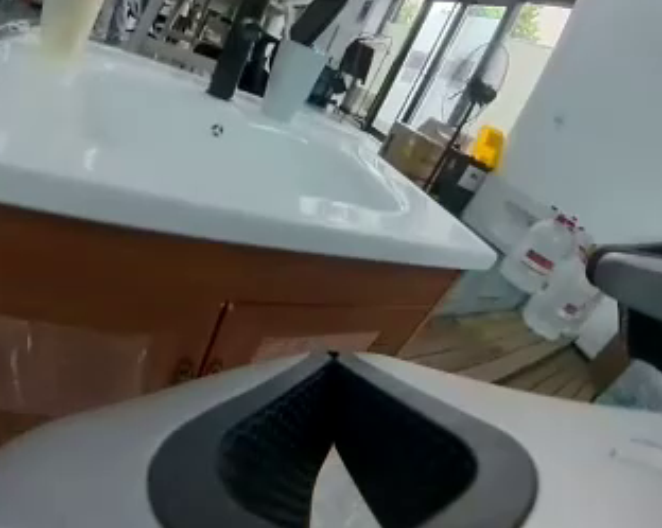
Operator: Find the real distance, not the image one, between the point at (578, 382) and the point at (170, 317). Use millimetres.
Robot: Around 2226 mm, point to point.
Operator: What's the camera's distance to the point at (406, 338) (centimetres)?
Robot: Depth: 43.8 cm.
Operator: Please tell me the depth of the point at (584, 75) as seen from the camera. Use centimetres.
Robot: Roughly 189.6 cm.
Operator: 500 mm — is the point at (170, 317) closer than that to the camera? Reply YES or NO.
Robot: YES
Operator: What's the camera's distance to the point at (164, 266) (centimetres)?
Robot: About 20.8 cm from the camera.
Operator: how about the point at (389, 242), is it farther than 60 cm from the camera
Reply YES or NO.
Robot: NO
